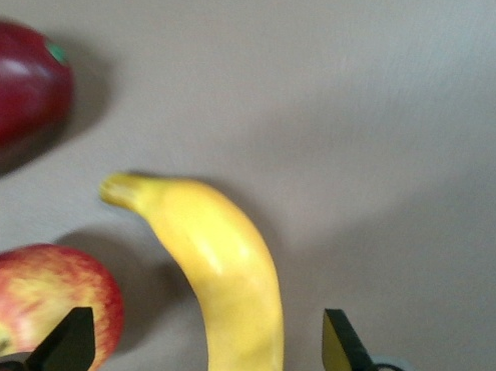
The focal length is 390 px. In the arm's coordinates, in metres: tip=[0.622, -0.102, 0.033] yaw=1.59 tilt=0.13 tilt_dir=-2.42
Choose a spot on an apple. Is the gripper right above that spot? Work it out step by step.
Apple: at (14, 305)
Spot straight below the gripper: (209, 327)
Error right in the picture ≈ -0.070 m
Error up in the picture ≈ 0.017 m
Picture right, in the arm's axes = (cos(yaw), sin(yaw)) = (cos(1.59), sin(1.59)) = (-0.019, 1.000)
Picture up, in the arm's axes = (-sin(yaw), cos(yaw)) = (-1.000, -0.019)
Move = error right × picture right + error up × picture up = -0.070 × (-0.019, 1.000) + 0.017 × (-1.000, -0.019) = (-0.016, -0.070) m
Target = tip + move = (0.622, -0.102) + (-0.016, -0.070) = (0.606, -0.172) m
Length of the move = √((-0.016)² + (-0.070)²) = 0.072 m
Lined up (within 0.02 m)? 0.072 ≥ 0.02, so no
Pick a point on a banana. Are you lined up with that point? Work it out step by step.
Banana: at (224, 281)
Spot straight below the gripper: (209, 327)
Error right in the picture ≈ 0.007 m
Error up in the picture ≈ 0.021 m
Picture right, in the arm's axes = (cos(yaw), sin(yaw)) = (cos(1.59), sin(1.59)) = (-0.019, 1.000)
Picture up, in the arm's axes = (-sin(yaw), cos(yaw)) = (-1.000, -0.019)
Move = error right × picture right + error up × picture up = 0.007 × (-0.019, 1.000) + 0.021 × (-1.000, -0.019) = (-0.021, 0.007) m
Target = tip + move = (0.622, -0.102) + (-0.021, 0.007) = (0.601, -0.095) m
Length of the move = √((-0.021)² + 0.007²) = 0.022 m
Lined up (within 0.02 m)? 0.022 ≥ 0.02, so no
